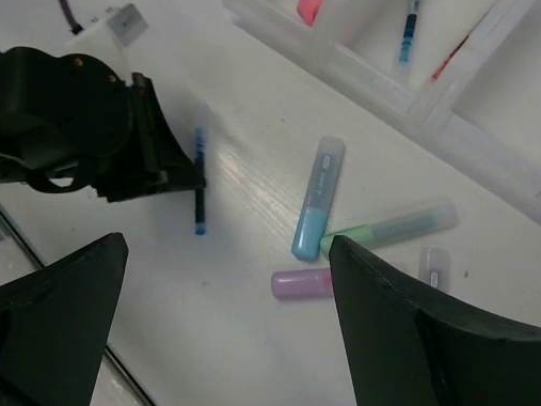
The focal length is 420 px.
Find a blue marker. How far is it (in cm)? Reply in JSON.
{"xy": [312, 224], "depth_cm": 37.8}
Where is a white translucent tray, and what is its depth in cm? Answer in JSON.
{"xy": [496, 115], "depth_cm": 37.9}
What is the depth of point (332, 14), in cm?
36.9
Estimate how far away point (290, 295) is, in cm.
37.0
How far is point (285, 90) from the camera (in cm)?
43.3
